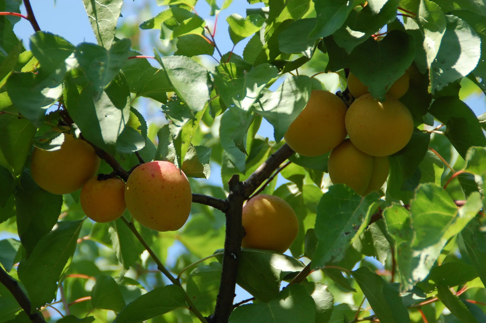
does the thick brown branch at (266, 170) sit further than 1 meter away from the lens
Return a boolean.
False
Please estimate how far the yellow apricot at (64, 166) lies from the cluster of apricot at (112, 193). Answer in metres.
About 0.035 meters.
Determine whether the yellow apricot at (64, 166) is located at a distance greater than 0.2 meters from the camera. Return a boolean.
True
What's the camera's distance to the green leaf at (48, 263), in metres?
About 0.491 meters.
